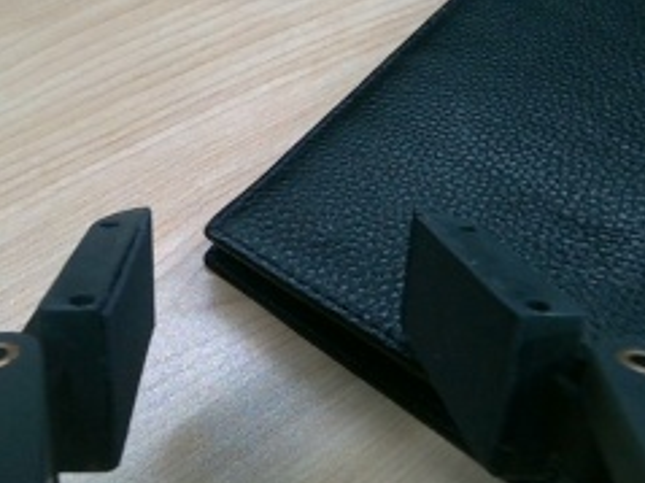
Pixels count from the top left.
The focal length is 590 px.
Question: What's the depth to pixel <160, 211>? Roughly is fine. Write numbers in words.
Answer: fifteen centimetres

Question: Work out how far pixel <616, 219> is from the camera's viewpoint. Roughly is fine. Write numbers in words.
Answer: fourteen centimetres

Question: Find the real distance, not the image one, between pixel <638, 219> and pixel <333, 398>. Roughly is fine. Write numbers in words.
Answer: eight centimetres

Question: How far away from the viewer does pixel <638, 219> sit? Roughly is fine. Write numbers in words.
Answer: fourteen centimetres

Question: Which of pixel <541, 451> and pixel <400, 222> is at the front, depth-wise?
Answer: pixel <541, 451>

